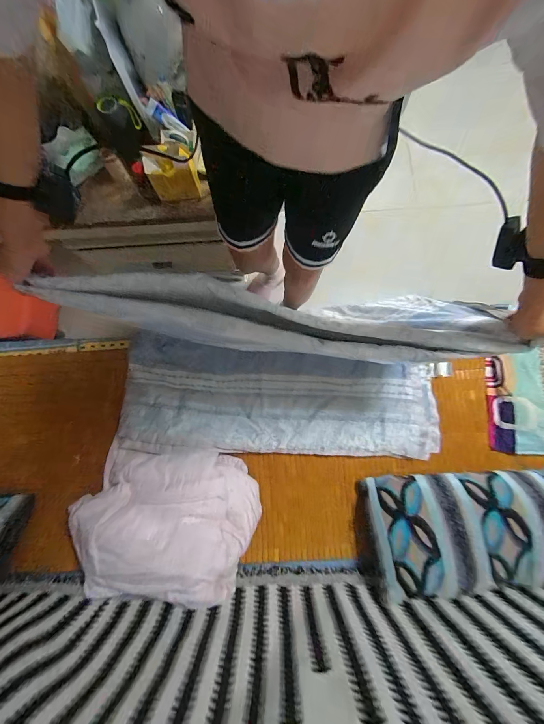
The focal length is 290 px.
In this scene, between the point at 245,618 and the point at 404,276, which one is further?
the point at 404,276

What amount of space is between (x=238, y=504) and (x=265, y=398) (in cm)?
30.9

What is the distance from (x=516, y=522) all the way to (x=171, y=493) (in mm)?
875

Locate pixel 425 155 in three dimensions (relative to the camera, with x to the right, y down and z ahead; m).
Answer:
(0.713, -0.957, 1.325)

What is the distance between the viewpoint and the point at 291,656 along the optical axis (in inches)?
22.72

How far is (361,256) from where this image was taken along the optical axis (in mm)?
1585

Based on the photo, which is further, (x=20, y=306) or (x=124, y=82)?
(x=20, y=306)

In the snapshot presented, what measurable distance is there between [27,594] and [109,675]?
41.5cm

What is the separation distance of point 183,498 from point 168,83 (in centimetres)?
107.3

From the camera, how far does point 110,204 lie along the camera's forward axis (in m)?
0.856

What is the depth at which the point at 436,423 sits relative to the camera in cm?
89.1

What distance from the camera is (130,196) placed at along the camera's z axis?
0.870 meters

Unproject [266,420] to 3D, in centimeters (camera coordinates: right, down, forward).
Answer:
(-1.6, 18.0, 89.0)

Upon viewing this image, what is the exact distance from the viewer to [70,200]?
2.745ft

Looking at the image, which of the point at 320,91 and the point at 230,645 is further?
the point at 230,645

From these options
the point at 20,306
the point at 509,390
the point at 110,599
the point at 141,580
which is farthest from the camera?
the point at 20,306

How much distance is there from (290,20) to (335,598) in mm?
993

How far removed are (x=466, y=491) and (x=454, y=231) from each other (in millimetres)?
1104

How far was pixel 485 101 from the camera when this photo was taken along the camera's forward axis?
631 mm

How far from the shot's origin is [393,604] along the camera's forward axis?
2.256ft

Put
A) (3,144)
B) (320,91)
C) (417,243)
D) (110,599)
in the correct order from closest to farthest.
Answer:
1. (320,91)
2. (3,144)
3. (110,599)
4. (417,243)

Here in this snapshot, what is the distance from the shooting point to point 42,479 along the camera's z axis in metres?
0.916

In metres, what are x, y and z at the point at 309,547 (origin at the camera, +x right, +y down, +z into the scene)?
(0.110, 0.544, 0.855)
